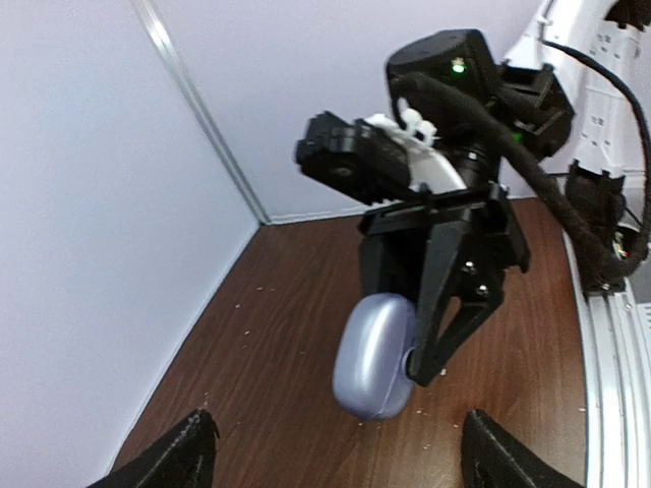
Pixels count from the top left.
### When you look at this picture and think about how far things are from the camera, which would you say is nearer, the charging case at (374, 357) or point (159, 454)? Answer in a sentence.
I'd say point (159, 454).

### which one is more distant point (465, 264) or point (371, 12)
Answer in a sentence.
Point (371, 12) is the more distant one.

### How much distance separates the camera from point (337, 149)? Tell me briefly.
Depth: 140 millimetres.

### Which sits in front relative to the camera, point (185, 467) or point (104, 298)? Tell me briefly.
Point (185, 467).

### How far does the camera sit from point (554, 362)? Tell me briefly.
About 348 millimetres.

